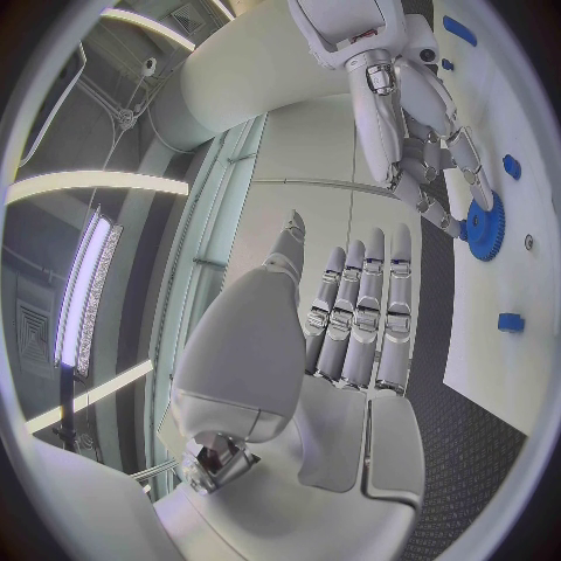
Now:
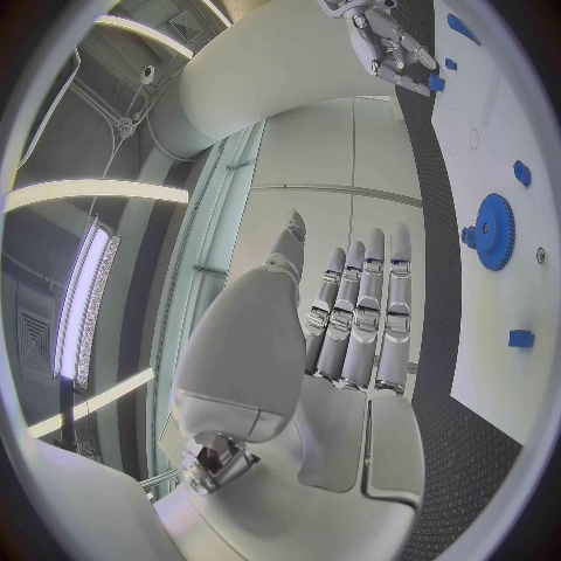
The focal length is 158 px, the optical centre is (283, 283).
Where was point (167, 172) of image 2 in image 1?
[167, 164]
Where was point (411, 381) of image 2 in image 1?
[407, 376]
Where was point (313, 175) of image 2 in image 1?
[314, 170]
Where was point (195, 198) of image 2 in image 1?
[195, 190]
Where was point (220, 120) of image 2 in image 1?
[221, 113]
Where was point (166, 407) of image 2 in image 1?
[165, 398]
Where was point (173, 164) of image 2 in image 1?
[173, 156]
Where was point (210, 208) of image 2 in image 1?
[210, 201]
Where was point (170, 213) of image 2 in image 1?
[169, 205]
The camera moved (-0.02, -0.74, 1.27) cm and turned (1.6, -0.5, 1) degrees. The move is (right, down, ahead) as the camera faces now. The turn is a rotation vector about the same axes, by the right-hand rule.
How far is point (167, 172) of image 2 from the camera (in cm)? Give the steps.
In image 1: (167, 164)
Lens distortion: too large to triangulate
Estimated depth ≈ 153.2 cm
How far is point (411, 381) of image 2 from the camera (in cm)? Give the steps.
In image 1: (407, 376)
Lens distortion: too large to triangulate
Estimated depth ≈ 64.6 cm
